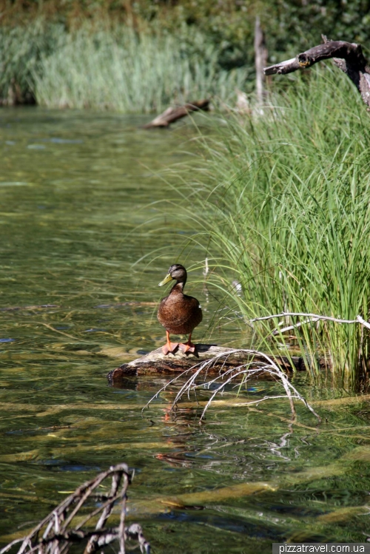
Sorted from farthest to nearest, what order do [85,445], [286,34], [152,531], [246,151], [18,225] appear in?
[286,34] → [18,225] → [246,151] → [85,445] → [152,531]

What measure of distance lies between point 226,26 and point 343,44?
32.3 metres

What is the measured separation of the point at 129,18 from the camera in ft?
163

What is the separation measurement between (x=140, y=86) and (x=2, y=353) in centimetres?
3267

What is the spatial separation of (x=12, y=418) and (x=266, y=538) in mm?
2658

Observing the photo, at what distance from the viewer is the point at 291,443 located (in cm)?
763

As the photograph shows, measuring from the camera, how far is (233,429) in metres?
7.98

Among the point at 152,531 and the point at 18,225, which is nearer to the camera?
the point at 152,531

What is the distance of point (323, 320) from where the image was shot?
916 centimetres

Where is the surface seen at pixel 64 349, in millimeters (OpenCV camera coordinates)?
(-801, 480, 10734)

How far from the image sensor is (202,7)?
4228 cm

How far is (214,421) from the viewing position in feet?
26.8

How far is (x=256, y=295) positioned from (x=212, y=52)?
113ft

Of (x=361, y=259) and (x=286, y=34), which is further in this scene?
(x=286, y=34)

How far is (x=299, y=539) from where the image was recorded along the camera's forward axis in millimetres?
5910

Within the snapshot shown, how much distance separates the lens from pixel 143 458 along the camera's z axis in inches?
285

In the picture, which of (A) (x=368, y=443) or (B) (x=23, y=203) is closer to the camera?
(A) (x=368, y=443)

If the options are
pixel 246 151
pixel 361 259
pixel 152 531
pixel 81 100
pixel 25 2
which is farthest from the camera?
pixel 25 2

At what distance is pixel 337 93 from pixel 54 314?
12.2 feet

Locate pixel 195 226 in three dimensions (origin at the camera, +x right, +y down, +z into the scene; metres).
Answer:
(0.12, -0.56, 18.09)

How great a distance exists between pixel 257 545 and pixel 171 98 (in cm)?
3692

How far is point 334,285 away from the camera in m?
9.20

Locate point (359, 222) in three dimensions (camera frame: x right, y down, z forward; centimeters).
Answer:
(98, -31, 911)
